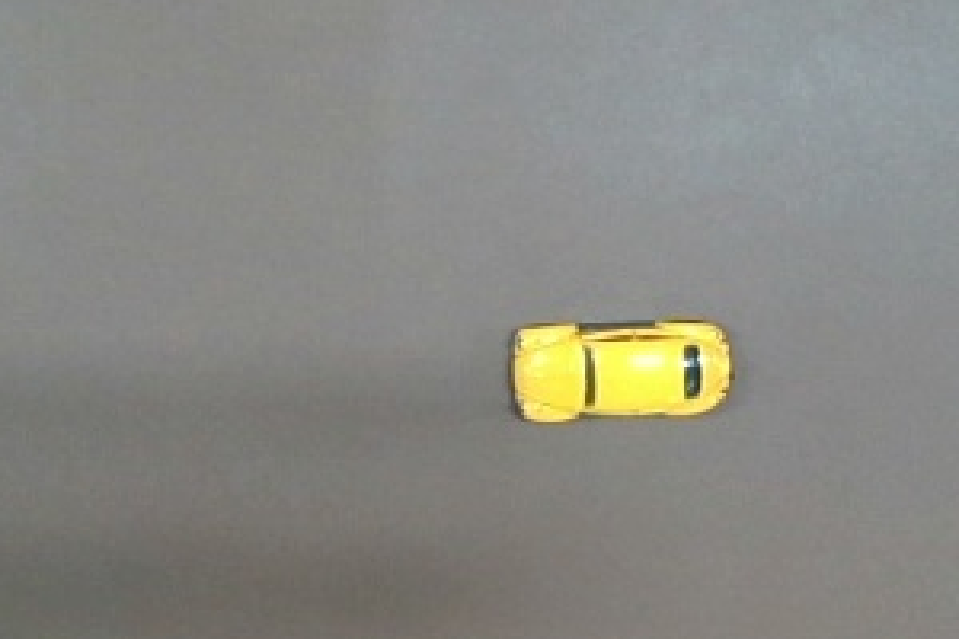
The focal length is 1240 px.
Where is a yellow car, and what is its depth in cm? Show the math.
Pixel: (631, 365)
Opposite edges: (512, 373), (729, 366)
Span in pixels = √((729 − 512)² + (373 − 366)²) = 217 px
True span ≈ 10.3 cm
Depth = focal length × true span / span in pixels = 1240 × 10.3 / 217 = 58.9 cm
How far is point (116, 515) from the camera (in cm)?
64.3
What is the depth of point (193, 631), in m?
0.652
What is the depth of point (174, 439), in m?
0.635
